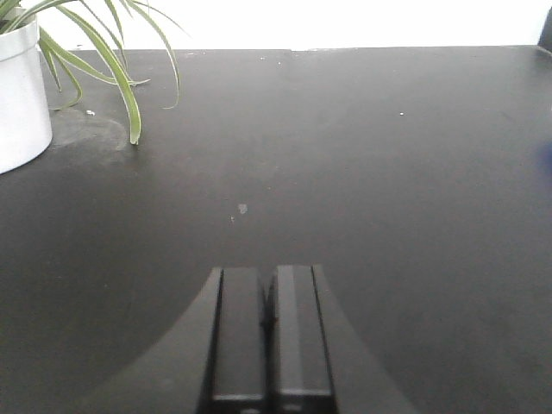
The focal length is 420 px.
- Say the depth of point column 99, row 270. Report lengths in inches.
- 12.6 inches.
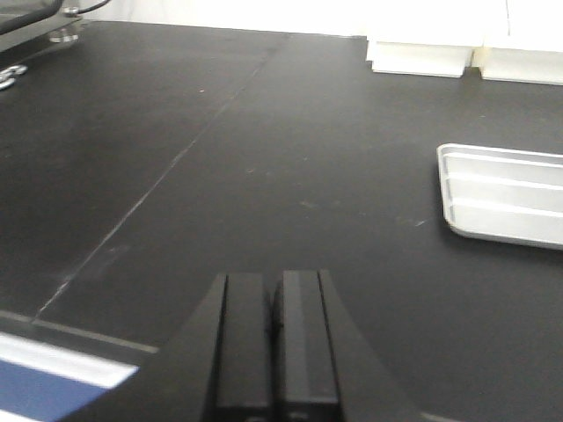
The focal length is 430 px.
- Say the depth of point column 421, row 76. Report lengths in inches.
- 25.7 inches.
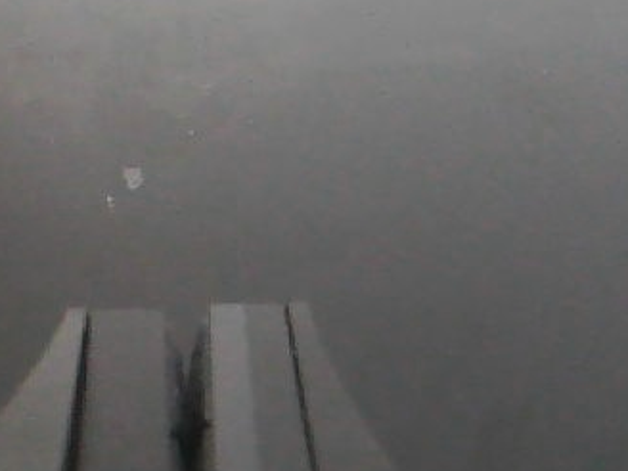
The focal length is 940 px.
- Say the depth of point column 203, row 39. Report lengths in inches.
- 18.2 inches.
